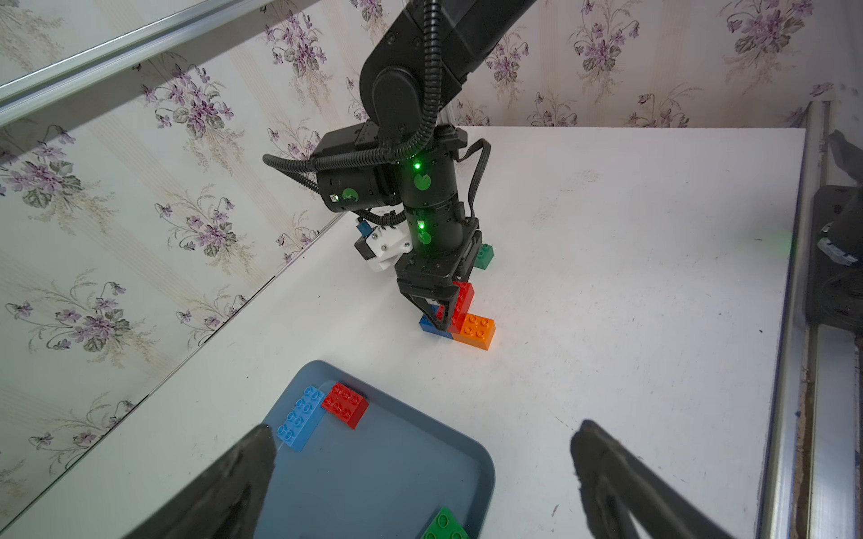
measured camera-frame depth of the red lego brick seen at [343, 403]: 15 inches
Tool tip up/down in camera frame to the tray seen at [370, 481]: down
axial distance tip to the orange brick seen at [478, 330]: 9 inches
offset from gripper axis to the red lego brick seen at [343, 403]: left by 4 inches; down by 9 inches
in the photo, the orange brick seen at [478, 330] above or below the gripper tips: above
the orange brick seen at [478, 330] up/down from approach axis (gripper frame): down by 6 inches
